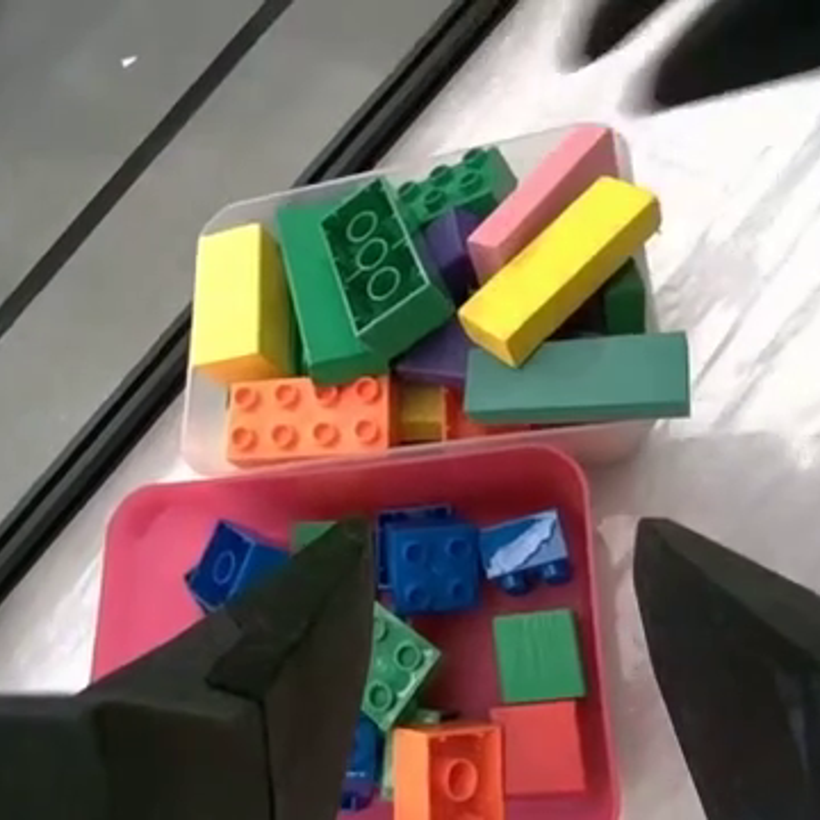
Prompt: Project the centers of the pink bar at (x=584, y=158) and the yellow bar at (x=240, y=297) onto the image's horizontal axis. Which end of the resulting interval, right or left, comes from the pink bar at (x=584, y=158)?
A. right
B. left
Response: A. right

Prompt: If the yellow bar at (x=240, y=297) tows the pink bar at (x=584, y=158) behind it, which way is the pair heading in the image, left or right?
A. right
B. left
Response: B. left

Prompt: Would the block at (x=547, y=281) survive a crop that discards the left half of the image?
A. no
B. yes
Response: B. yes

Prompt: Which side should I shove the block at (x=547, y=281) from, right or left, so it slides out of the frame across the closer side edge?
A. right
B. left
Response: B. left

